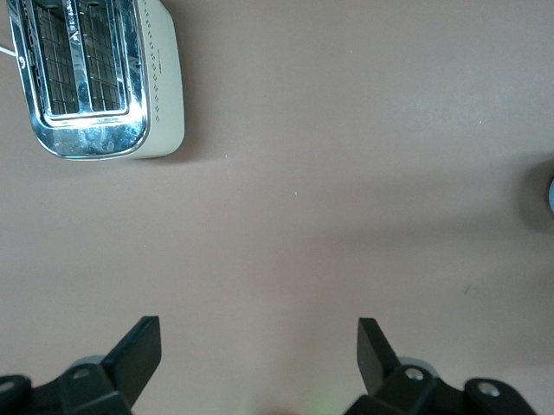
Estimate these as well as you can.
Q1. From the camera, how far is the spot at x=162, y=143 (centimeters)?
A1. 47.9 centimeters.

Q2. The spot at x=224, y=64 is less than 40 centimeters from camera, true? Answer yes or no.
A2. No.

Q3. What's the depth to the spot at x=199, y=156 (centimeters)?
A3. 59.4 centimeters.

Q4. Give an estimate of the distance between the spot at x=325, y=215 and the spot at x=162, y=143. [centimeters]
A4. 29.9 centimeters.

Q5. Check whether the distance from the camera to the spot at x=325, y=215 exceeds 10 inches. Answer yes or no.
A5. Yes.

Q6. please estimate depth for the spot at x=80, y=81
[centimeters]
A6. 41.4 centimeters.

